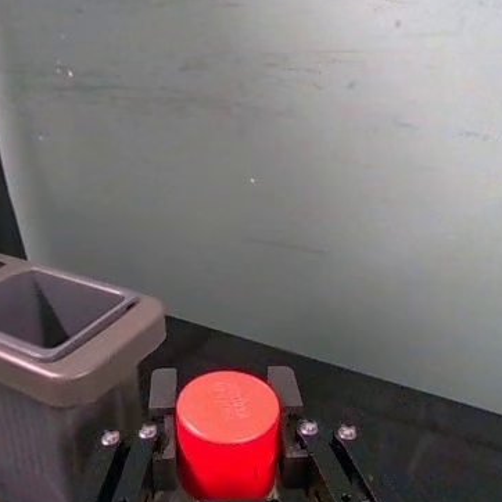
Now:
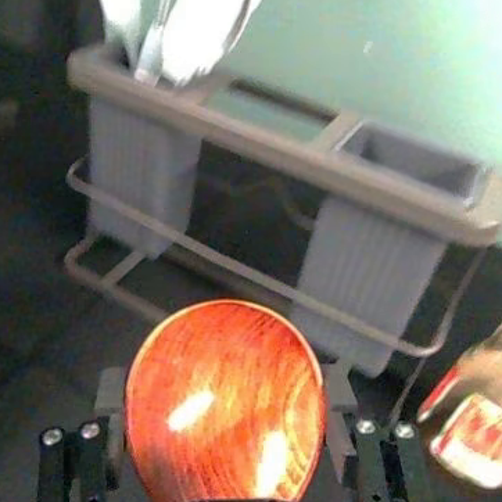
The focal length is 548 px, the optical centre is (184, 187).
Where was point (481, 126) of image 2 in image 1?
[383, 239]
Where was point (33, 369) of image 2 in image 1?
out of view
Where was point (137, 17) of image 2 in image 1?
out of view
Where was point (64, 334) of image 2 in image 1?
out of view
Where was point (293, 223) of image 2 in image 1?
hidden
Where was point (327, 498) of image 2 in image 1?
out of view
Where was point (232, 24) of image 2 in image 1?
out of view
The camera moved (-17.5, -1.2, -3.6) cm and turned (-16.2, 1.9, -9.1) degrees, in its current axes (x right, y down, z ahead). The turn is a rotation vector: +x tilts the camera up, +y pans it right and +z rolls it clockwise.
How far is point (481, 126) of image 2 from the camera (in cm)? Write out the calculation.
Same point in image 1: (383, 239)
Lens distortion: small
Without the rotation = (383, 239) rotated by (16.2, -1.9, 9.1) degrees = (365, 113)
Shift in x = 365 - 481 = -116 px
Pixels from centre = 365 - 184 = 181 px
Depth = (focal length * move right - pixels from centre * move ahead) / shift = (548 * (-17.5) - 181 * (-3.6)) / (-116) = (-9590 - (-651.6)) / (-116) = -8938.4 / (-116) = 77.1 cm
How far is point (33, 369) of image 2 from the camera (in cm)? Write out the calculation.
Same point in image 1: out of view, so can't triangulate
Depth by eye ~ 33.0 cm
